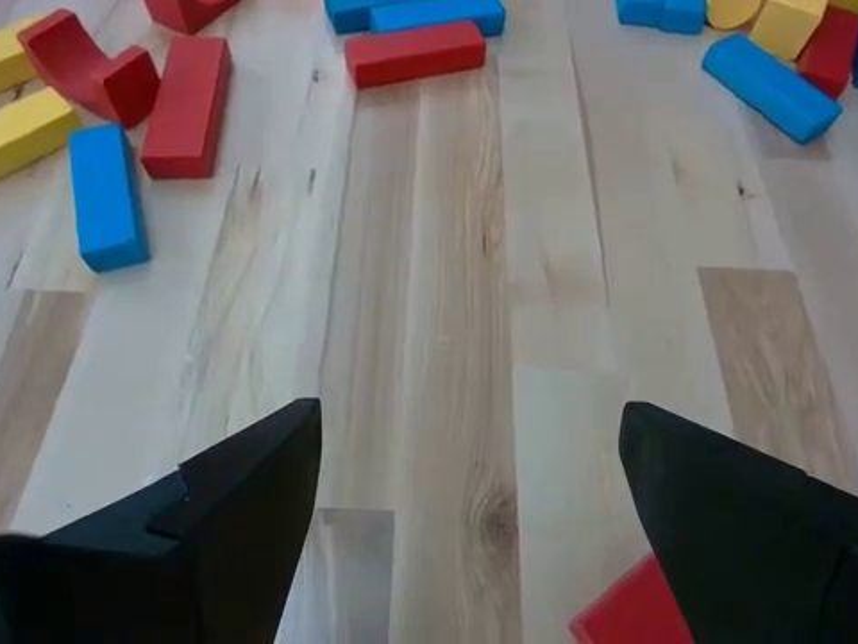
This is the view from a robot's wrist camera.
1. If the red oblong block at (186,122) started tipping sideways toward the blue block at (742,65), which side of the red oblong block at (186,122), left or right as the camera sees it, would need a brace?
right
2. Which way, left or right, would I slide the gripper in a photo edit to move it toward the blue block at (742,65)?
right
